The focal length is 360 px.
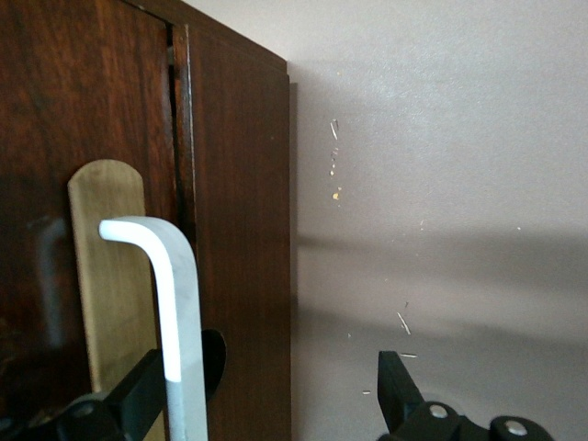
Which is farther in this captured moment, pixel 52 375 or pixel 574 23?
pixel 574 23

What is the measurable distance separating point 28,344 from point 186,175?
0.09 metres

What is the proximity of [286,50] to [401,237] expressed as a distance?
15.4 cm

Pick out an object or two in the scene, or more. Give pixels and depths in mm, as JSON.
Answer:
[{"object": "handle", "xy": [175, 312], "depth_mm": 120}]

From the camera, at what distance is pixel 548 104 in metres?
0.19

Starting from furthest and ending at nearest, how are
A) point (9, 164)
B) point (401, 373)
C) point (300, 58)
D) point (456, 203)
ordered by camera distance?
point (300, 58), point (456, 203), point (401, 373), point (9, 164)

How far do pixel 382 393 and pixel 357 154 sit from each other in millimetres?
155

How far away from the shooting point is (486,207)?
215 mm

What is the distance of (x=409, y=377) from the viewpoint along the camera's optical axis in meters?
0.12

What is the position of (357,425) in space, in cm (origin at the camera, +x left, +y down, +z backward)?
(-4.8, 15.8, -27.8)

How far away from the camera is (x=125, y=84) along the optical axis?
0.14m

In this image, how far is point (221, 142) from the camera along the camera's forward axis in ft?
0.59

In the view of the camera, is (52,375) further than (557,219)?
No

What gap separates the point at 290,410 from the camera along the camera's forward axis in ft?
0.94

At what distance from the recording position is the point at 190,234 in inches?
6.60

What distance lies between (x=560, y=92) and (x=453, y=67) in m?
0.06

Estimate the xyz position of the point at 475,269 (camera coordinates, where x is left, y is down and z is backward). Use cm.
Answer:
(-11.3, 2.9, -22.4)

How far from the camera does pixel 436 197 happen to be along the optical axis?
0.23m
